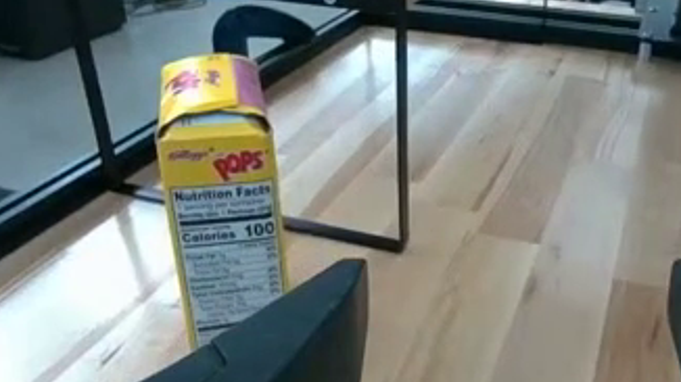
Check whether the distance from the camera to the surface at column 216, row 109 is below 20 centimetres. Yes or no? no
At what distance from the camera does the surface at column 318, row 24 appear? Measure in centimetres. 72.4 centimetres
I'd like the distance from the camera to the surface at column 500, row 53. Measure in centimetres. 68.1 centimetres
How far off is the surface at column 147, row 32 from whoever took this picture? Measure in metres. 3.743 metres
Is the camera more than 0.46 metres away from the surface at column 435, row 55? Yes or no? yes
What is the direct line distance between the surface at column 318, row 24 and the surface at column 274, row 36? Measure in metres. 0.066 metres
